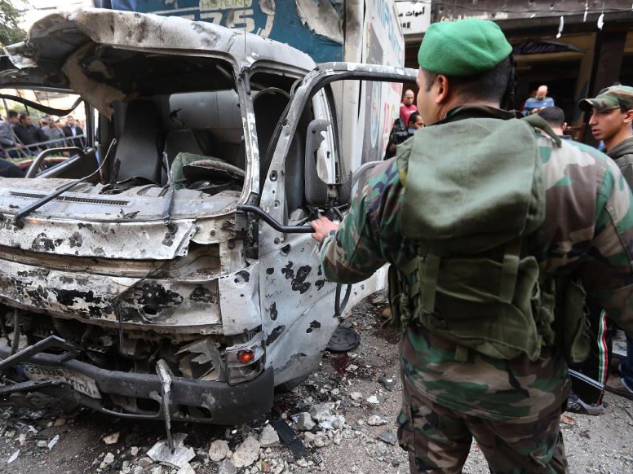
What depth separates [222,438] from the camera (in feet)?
8.12

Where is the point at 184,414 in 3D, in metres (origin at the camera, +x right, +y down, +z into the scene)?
(-0.69, 0.93, 2.07)

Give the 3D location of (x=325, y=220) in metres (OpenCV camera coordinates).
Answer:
(0.04, -0.07, 1.68)

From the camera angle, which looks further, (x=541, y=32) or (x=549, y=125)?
(x=541, y=32)

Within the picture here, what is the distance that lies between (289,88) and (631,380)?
3290 millimetres

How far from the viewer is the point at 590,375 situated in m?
1.80

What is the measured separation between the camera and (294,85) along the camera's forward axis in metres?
2.40

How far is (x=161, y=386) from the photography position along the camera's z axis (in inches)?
78.1

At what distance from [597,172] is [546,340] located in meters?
0.51

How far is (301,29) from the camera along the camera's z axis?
10.2 ft

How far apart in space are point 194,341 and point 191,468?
0.76 m

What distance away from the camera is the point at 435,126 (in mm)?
1106

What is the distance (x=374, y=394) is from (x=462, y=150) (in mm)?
2368

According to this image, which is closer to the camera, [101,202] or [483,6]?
[101,202]

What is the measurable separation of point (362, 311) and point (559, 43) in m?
8.56

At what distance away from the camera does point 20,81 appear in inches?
115

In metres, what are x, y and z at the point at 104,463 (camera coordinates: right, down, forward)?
(-1.25, 1.33, 2.31)

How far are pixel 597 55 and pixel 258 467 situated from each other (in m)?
10.5

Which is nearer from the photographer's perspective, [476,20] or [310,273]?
[476,20]

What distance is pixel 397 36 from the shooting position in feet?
17.7

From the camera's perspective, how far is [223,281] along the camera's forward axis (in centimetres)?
190

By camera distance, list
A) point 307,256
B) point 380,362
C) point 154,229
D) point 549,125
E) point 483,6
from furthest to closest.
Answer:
point 483,6, point 380,362, point 307,256, point 154,229, point 549,125

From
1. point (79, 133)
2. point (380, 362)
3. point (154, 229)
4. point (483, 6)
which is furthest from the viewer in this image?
point (79, 133)
